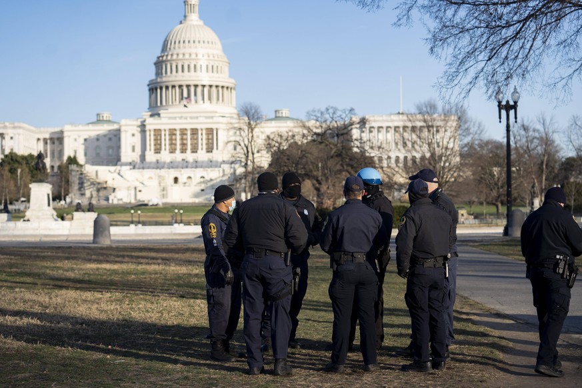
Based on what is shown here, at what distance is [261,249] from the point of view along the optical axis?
333 inches

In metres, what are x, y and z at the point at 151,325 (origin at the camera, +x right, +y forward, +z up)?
(-1.87, 11.51, -1.76)

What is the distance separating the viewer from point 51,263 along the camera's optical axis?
23.0 metres

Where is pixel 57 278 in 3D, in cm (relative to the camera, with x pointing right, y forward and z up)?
(-502, 1852, -181)

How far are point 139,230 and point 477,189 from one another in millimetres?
34598

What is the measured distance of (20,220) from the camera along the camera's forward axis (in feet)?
179

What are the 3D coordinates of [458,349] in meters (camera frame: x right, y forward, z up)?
(1.90, 9.79, -1.76)

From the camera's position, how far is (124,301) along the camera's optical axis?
14047mm

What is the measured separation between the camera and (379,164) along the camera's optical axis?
59188 mm

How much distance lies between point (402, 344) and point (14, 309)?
6.09m

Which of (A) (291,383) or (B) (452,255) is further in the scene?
(B) (452,255)

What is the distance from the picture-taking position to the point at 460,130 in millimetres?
71125

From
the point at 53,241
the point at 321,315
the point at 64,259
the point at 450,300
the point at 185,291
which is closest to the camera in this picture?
the point at 450,300

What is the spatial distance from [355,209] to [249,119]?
6869 centimetres

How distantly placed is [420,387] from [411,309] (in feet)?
3.44

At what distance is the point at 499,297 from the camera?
15.1 metres

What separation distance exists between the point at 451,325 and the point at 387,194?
48.0 metres

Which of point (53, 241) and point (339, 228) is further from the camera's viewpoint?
point (53, 241)

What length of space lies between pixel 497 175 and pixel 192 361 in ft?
208

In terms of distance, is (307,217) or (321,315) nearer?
(307,217)

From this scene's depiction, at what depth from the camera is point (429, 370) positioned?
8.45m

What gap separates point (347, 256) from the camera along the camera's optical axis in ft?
27.6

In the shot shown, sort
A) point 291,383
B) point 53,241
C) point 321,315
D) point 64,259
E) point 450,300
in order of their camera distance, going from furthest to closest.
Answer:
point 53,241
point 64,259
point 321,315
point 450,300
point 291,383
